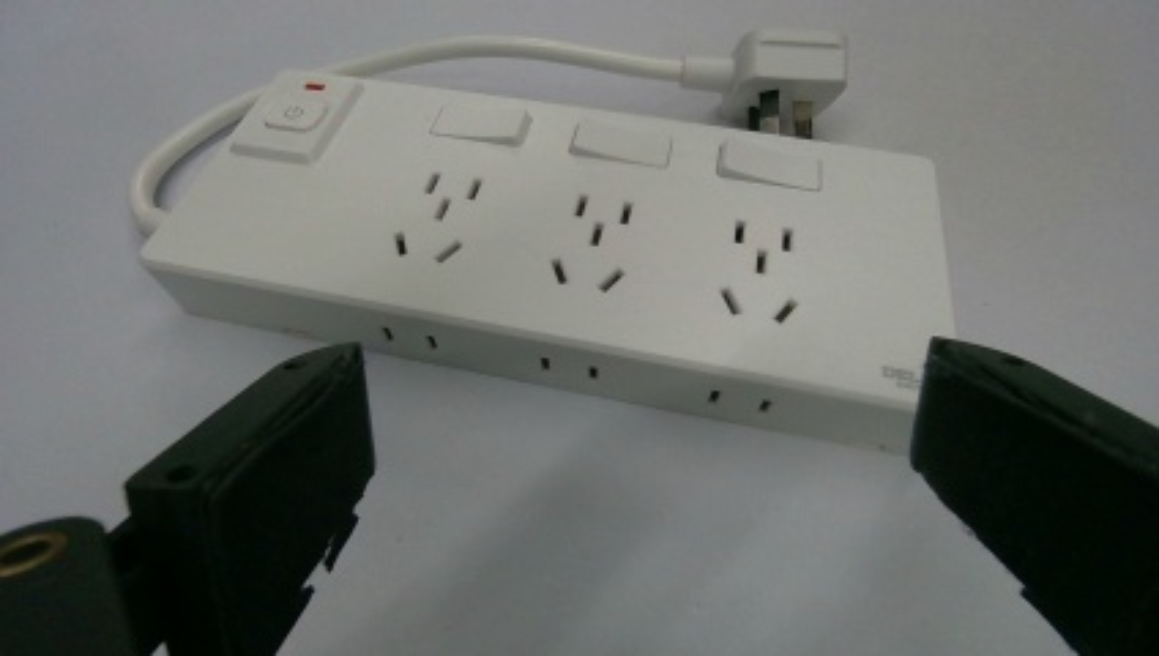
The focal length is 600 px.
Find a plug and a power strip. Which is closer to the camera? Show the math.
Plug: at (783, 77), depth ≈ 18.9 cm
Power strip: at (682, 266), depth ≈ 15.6 cm
Comparison: 15.6 < 18.9
Closer to the camera: power strip
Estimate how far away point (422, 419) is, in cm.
16.1
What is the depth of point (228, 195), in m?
0.171
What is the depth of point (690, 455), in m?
0.155
